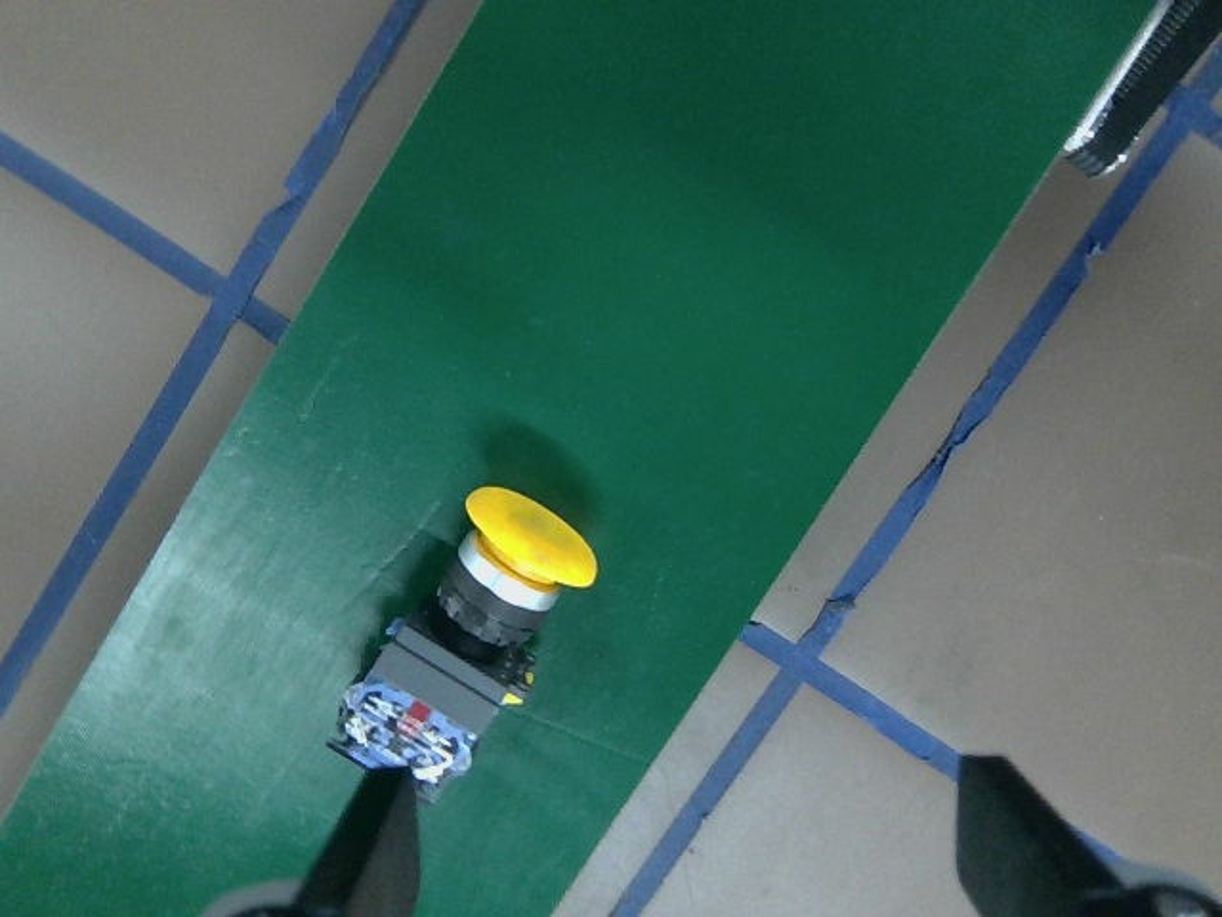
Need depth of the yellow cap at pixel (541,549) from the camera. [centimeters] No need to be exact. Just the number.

23

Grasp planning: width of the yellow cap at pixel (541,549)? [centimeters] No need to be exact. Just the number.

2

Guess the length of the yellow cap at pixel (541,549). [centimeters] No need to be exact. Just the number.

4

